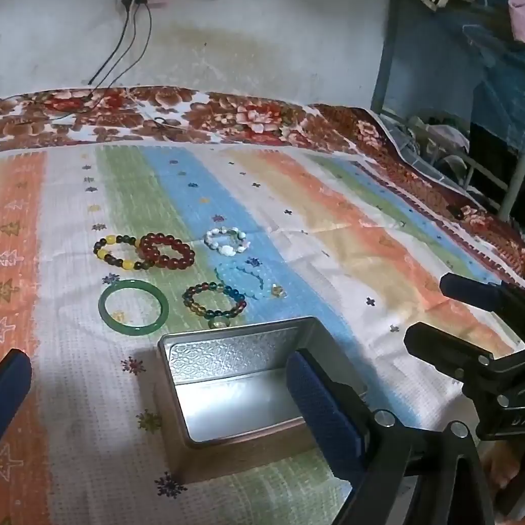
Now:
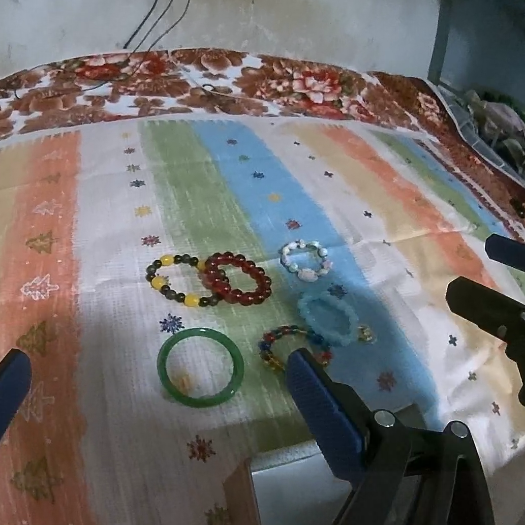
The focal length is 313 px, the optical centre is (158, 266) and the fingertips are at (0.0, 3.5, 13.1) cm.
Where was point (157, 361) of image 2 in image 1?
[98, 303]
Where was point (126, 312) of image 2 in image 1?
[76, 273]
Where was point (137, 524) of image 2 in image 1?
[76, 421]
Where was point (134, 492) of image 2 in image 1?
[76, 394]
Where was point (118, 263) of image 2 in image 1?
[72, 242]
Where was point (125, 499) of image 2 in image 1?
[67, 399]
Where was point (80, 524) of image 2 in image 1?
[28, 427]
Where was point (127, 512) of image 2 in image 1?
[68, 409]
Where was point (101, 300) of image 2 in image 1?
[56, 266]
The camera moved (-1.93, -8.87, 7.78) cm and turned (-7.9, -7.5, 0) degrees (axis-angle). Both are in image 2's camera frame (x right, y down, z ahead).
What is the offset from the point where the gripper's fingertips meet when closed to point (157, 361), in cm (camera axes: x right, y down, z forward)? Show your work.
Match in image 1: (98, 303)
Lens distortion: small
Corrected for the turn = (98, 303) rotated by (7.9, 7.5, 0) degrees = (140, 259)
Disparity in y = 259 - 361 = -102 px
Pixels from centre = 259 - 266 = -7 px
Depth = (focal length · move down - pixels from centre · move ahead) / disparity = (313 · (-8.87) - (-7) · 7.78) / (-102) = (-2776.31 - (-54.46)) / (-102) = -2721.85 / (-102) = 26.7 cm
Right of the camera ≈ -0.1 cm
Down from the camera ≈ 8.4 cm
From the fingertips = (right, down, depth) - fingertips = (-0.1, 8.4, 26.7) - (0.0, 3.5, 13.1) = (-0.1, 4.9, 13.6) cm
Between the fingers? no
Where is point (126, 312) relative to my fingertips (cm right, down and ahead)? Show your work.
Match in image 1: (76, 273)
Lens distortion: small
Corrected for the turn = (76, 273) rotated by (7.9, 7.5, 0) degrees = (118, 230)
Disparity in y = 230 - 312 = -82 px
Pixels from centre = 230 - 266 = -36 px
Depth = (focal length · move down - pixels from centre · move ahead) / disparity = (313 · (-8.87) - (-36) · 7.78) / (-82) = (-2776.31 - (-280.08)) / (-82) = -2496.23 / (-82) = 30.4 cm
Right of the camera = (x - centre x) · depth / focal length = (126 - 158) · 30.4 / 313 = -3.1 cm
Down from the camera = (y - centre y) · depth / focal length = (312 - 266) · 30.4 / 313 = 4.5 cm
From the fingertips = (right, down, depth) - fingertips = (-3.1, 4.5, 30.4) - (0.0, 3.5, 13.1) = (-3.1, 1.0, 17.3) cm
Between the fingers? no
